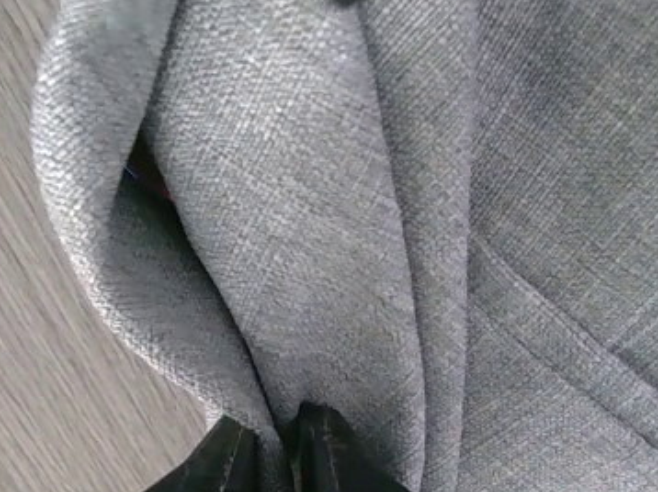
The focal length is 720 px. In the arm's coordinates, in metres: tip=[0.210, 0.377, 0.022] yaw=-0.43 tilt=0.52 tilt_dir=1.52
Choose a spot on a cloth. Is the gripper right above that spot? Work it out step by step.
Cloth: at (533, 210)
Spot straight below the gripper: (283, 424)
Offset right in the picture ≈ 0.044 m
Offset up in the picture ≈ 0.046 m
Picture right, in the arm's axes = (cos(yaw), sin(yaw)) = (cos(-0.43), sin(-0.43)) = (0.909, -0.417)
Picture up, in the arm's axes = (-sin(yaw), cos(yaw)) = (0.417, 0.909)
Move = offset right × picture right + offset up × picture up = 0.044 × (0.909, -0.417) + 0.046 × (0.417, 0.909) = (0.059, 0.023) m
New position = tip + move = (0.210, 0.377) + (0.059, 0.023) = (0.269, 0.400) m
Distance to move = √(0.059² + 0.023²) = 0.063 m
Lined up (within 0.02 m)? 0.063 ≥ 0.02, so no
